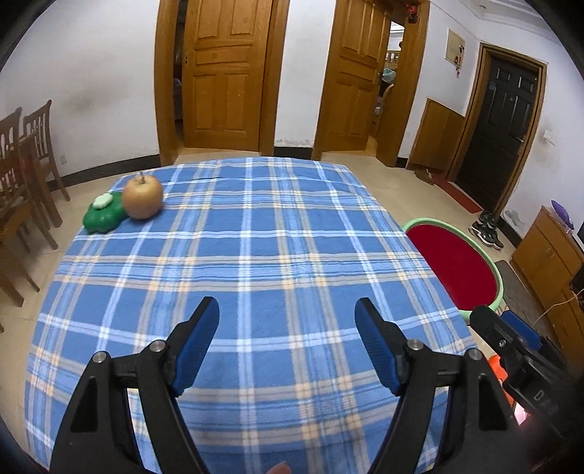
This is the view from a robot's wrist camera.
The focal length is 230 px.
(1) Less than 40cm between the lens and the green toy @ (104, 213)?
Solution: Yes
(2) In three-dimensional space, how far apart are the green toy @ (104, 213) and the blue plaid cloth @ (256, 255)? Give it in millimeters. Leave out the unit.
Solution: 250
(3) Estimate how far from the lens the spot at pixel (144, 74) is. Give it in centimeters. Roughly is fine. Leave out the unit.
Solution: 105
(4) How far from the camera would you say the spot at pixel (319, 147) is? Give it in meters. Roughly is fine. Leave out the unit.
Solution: 1.91
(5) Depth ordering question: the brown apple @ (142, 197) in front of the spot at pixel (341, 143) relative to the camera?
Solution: Yes
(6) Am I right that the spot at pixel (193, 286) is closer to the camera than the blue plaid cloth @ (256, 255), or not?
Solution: Yes
